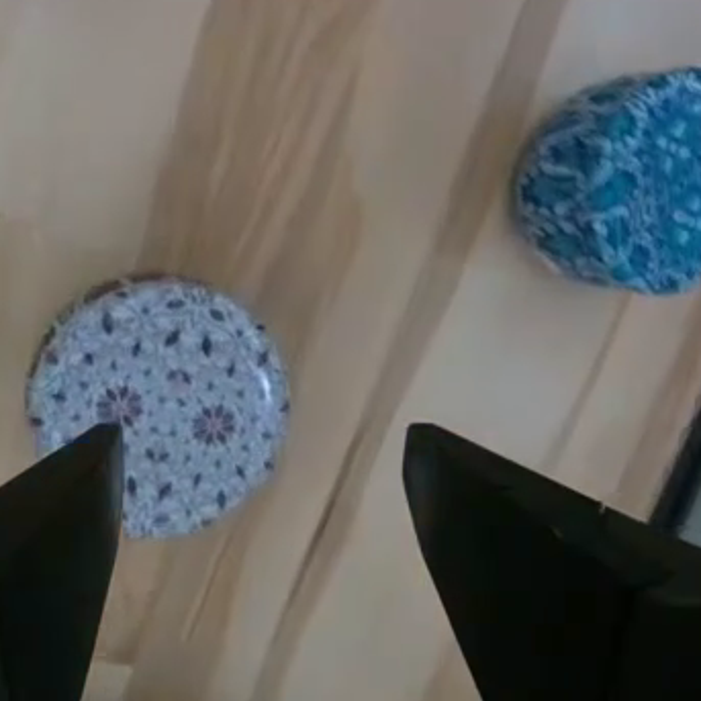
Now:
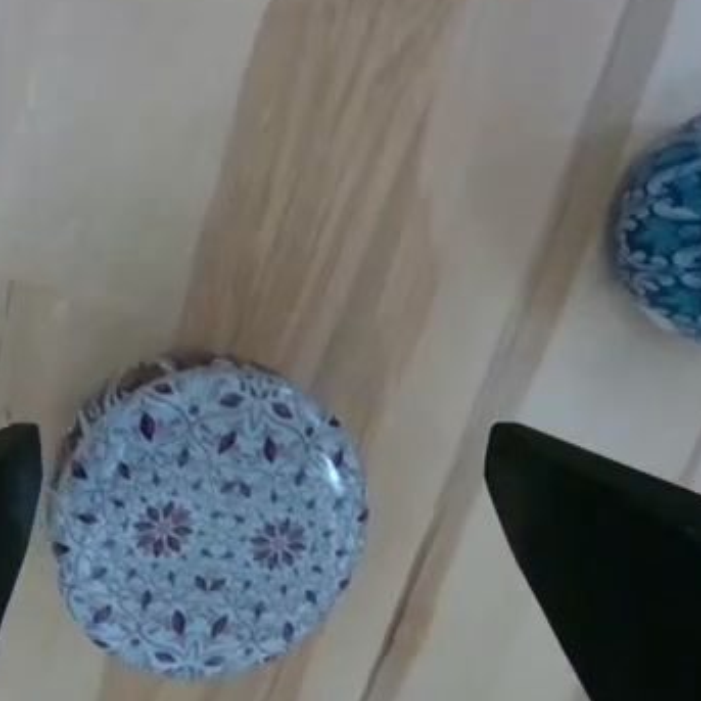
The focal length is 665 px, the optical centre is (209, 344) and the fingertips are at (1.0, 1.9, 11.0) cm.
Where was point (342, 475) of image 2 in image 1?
[267, 372]
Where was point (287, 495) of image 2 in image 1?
[220, 385]
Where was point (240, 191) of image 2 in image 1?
[194, 136]
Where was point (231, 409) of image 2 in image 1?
[176, 311]
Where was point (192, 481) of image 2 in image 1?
[143, 368]
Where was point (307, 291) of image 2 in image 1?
[250, 224]
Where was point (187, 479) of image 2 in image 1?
[139, 367]
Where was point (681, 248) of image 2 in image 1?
[560, 200]
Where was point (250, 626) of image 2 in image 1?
[190, 493]
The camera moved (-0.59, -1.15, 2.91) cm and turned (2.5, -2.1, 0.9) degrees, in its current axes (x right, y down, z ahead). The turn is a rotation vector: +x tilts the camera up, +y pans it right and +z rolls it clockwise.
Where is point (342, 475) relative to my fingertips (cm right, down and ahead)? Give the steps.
Same point in image 1: (267, 372)
Lens distortion: small
With the camera's turn undone = (267, 372) rotated by (-2.5, 2.1, -0.9) degrees = (293, 400)
Disparity in y = 400 - 475 = -75 px
Pixels from centre = 400 - 344 = 56 px
Depth = (focal length · move down - pixels from centre · move ahead) / disparity = (665 · (-1.15) - 56 · 2.91) / (-75) = (-764.75 - 162.96) / (-75) = -927.71 / (-75) = 12.4 cm
Right of the camera = (x - centre x) · depth / focal length = (342 - 209) · 12.4 / 665 = 2.5 cm
Down from the camera = (y - centre y) · depth / focal length = (475 - 344) · 12.4 / 665 = 2.4 cm
Offset = (right, down, depth) - fingertips = (2.5, 2.4, 12.4) - (1.0, 1.9, 11.0) = (1.5, 0.5, 1.4) cm
Would the fingertips close on that exact spot? maybe
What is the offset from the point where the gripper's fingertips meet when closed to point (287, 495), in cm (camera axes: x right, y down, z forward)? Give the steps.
Same point in image 1: (220, 385)
Lens distortion: small
With the camera's turn undone = (220, 385) rotated by (-2.5, 2.1, -0.9) degrees = (245, 414)
Disparity in y = 414 - 495 = -81 px
Pixels from centre = 414 - 344 = 70 px
Depth = (focal length · move down - pixels from centre · move ahead) / disparity = (665 · (-1.15) - 70 · 2.91) / (-81) = (-764.75 - 203.7) / (-81) = -968.45 / (-81) = 12.0 cm
Right of the camera = (x - centre x) · depth / focal length = (287 - 209) · 12.0 / 665 = 1.4 cm
Down from the camera = (y - centre y) · depth / focal length = (495 - 344) · 12.0 / 665 = 2.7 cm
Offset = (right, down, depth) - fingertips = (1.4, 2.7, 12.0) - (1.0, 1.9, 11.0) = (0.4, 0.8, 1.0) cm
Would the fingertips close on that exact spot? maybe
